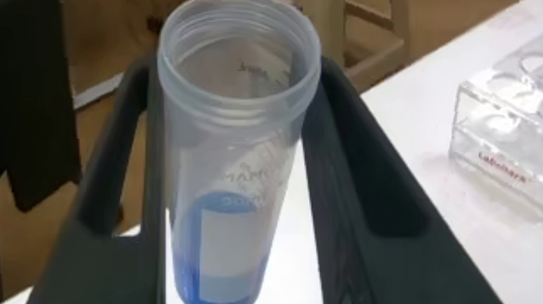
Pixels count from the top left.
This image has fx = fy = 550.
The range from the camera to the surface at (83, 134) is 1573 millimeters.
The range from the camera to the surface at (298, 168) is 447 millimeters.
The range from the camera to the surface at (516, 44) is 538 millimeters.
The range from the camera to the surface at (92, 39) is 1952 millimeters.
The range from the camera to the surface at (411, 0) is 1933 millimeters.
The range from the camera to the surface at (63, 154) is 893 millimeters.
